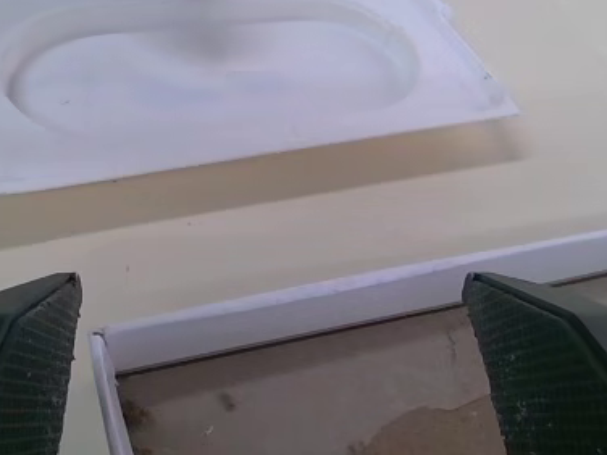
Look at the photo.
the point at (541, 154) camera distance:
25.2 centimetres
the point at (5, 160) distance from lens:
17.0 centimetres
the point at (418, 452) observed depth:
16.1 centimetres
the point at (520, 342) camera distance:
8.9 centimetres
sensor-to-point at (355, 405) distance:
16.4 centimetres
